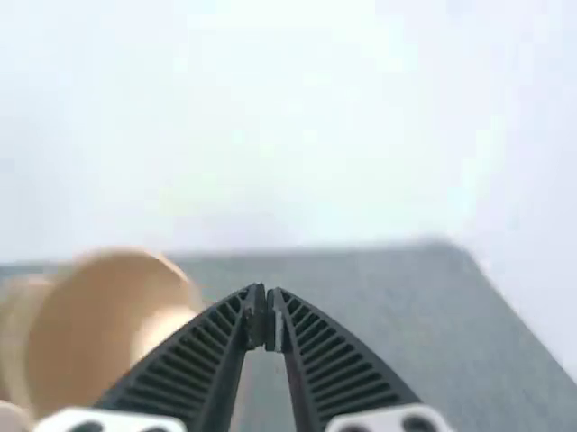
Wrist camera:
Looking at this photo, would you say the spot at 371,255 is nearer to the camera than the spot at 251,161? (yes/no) No
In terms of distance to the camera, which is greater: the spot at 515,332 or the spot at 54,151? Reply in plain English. The spot at 515,332 is farther.
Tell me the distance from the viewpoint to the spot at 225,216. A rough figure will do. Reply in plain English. 51 cm from the camera.
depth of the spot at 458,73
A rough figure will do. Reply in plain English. Roughly 48 cm from the viewpoint.
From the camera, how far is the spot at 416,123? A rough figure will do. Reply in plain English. Estimated at 51 cm.
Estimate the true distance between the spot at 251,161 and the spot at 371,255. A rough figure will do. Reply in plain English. Estimated: 22 cm.
